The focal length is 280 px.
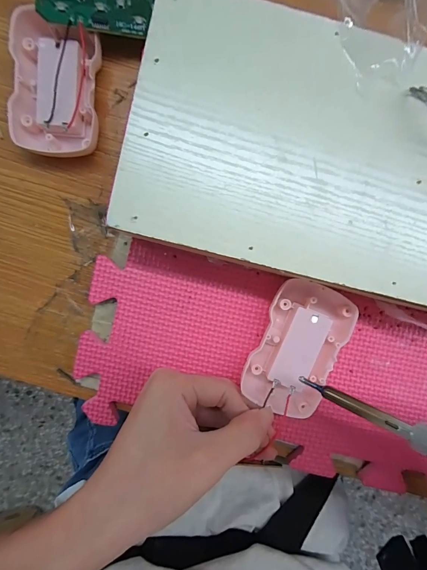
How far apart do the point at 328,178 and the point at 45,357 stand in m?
0.225

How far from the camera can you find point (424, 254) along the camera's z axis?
15.8 centimetres

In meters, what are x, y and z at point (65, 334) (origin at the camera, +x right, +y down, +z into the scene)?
(-0.110, 0.037, 0.212)

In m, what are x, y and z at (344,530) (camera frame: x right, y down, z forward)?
(0.120, 0.226, 0.258)

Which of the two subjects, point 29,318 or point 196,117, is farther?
point 29,318

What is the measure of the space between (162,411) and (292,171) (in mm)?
148

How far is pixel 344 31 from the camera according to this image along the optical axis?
0.151m

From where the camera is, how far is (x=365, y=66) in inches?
5.97

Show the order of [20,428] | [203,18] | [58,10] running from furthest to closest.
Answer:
[20,428] → [58,10] → [203,18]

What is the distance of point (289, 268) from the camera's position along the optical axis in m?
0.157

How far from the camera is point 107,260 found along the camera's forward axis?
0.201 metres

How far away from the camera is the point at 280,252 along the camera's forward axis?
15.7cm

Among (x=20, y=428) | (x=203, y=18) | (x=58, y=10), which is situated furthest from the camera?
(x=20, y=428)

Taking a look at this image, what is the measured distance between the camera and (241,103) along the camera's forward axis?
15.4 cm

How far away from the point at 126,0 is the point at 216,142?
128 millimetres

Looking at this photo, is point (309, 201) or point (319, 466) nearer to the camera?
point (309, 201)

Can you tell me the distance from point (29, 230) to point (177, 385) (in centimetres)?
15.7

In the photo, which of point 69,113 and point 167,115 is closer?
point 167,115

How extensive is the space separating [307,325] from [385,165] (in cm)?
10.3

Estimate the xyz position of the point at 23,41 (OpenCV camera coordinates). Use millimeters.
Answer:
(-123, -158, 188)

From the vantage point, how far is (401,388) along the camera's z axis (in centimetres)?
20.5

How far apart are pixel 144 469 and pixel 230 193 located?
0.148 metres

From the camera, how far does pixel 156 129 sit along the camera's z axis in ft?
0.503
